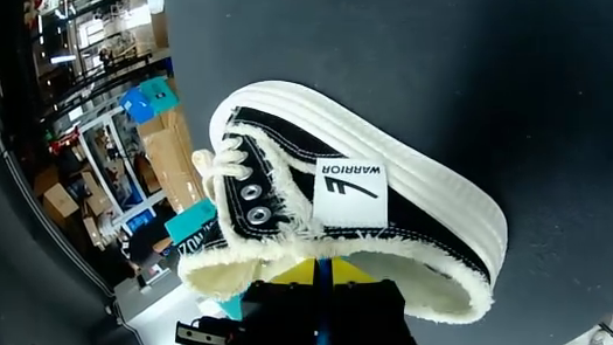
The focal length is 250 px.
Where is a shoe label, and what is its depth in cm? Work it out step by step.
Pixel: (348, 192)
Opposite edges: (314, 192), (387, 192)
Size in the image = 387 - 314 = 73 px
Real size ≈ 3.4 cm
Depth = focal length · real size / size in the image = 250 · 3.4 / 73 = 11.6 cm
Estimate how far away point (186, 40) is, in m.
0.298
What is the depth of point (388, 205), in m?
0.111
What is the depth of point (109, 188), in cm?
197.8
